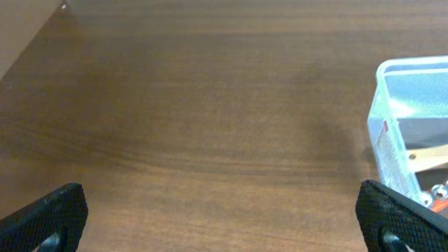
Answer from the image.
Prompt: Exercise: find the lateral displacement from the fingertips to the container near x=439, y=96. Tell me briefly.
Response: Around 256 mm to the right.

Prompt: how far in front of the tool tip is the container near x=439, y=96, along the approach
Tell me briefly.
Response: Around 232 mm to go.

